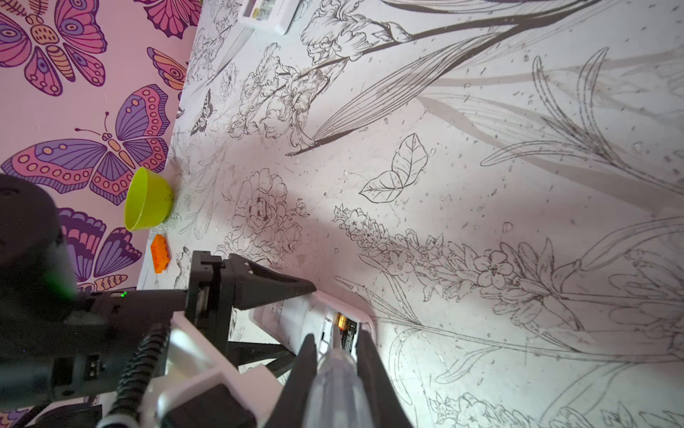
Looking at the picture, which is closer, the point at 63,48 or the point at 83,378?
the point at 83,378

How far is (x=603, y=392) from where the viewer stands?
0.392 ft

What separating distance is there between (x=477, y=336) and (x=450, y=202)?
0.083 m

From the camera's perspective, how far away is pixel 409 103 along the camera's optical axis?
0.205m

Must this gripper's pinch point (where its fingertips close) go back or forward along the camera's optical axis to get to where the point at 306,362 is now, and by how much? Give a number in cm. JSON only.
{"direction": "back", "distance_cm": 2.3}

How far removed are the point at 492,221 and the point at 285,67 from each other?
29.8cm

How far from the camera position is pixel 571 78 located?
145 millimetres

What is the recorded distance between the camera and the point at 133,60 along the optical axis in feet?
1.696

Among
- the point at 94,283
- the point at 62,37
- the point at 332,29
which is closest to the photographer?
the point at 332,29

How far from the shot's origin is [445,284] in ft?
0.551

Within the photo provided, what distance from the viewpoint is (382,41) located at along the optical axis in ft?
0.764

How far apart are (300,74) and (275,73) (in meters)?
0.054

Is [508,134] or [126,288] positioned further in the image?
[126,288]

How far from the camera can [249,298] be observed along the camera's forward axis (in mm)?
173

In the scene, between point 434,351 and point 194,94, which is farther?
point 194,94

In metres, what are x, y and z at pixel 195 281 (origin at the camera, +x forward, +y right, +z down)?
(0.155, -0.090, 0.044)

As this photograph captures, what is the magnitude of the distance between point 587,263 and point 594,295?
16 mm

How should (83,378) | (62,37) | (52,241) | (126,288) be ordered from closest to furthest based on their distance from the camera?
1. (52,241)
2. (83,378)
3. (62,37)
4. (126,288)

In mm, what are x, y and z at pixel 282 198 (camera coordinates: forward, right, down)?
(283, -63, -11)

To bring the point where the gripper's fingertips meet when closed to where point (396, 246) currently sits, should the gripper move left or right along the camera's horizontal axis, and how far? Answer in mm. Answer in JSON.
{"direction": "right", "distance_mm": 50}

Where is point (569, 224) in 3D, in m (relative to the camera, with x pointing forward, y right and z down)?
(0.136, 0.132, 0.009)

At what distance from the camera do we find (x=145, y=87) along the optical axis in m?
0.539

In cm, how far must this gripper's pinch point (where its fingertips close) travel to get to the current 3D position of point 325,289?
13.5

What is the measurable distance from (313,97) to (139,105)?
0.492 metres

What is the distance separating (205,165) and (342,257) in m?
0.316

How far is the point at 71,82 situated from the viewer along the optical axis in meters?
0.452

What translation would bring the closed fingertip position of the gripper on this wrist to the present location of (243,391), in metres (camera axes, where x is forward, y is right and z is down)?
(0.016, -0.041, 0.028)
